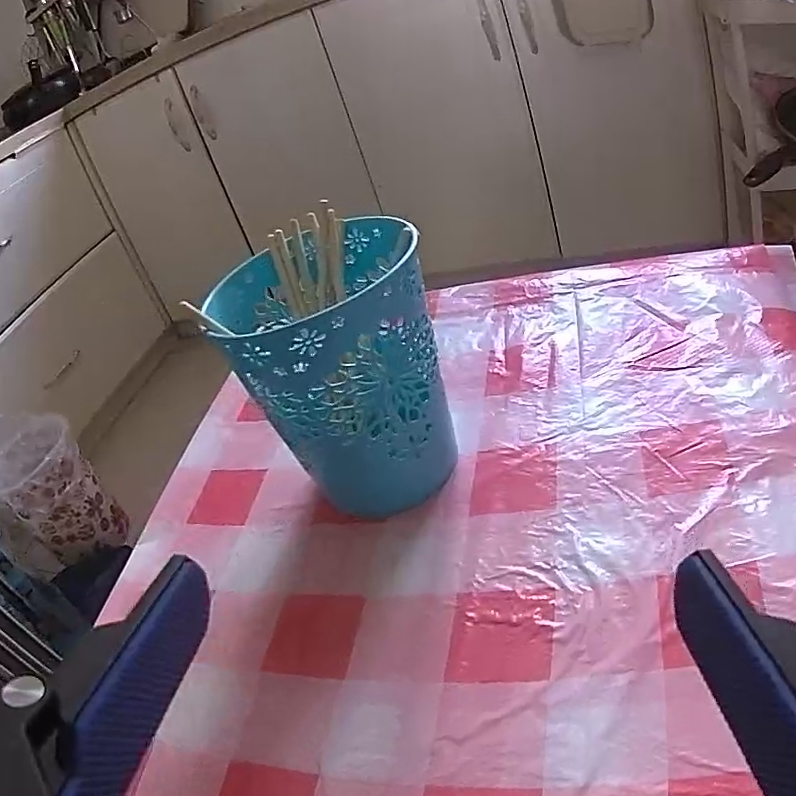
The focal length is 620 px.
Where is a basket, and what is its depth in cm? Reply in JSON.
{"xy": [344, 382], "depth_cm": 32.4}
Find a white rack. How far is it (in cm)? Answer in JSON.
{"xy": [733, 12], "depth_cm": 70.0}
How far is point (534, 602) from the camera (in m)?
0.318
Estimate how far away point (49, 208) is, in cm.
124.7
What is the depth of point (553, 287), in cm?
55.6
